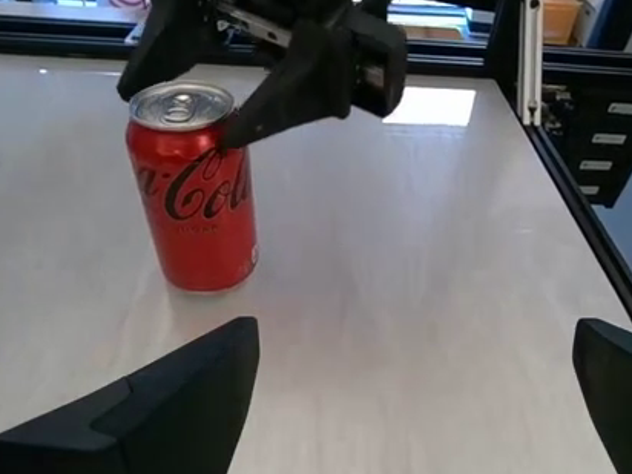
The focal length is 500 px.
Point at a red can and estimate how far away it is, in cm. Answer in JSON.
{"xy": [194, 177], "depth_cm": 25.8}
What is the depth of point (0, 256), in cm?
34.2
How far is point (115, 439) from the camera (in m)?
0.060
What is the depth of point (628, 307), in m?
0.358
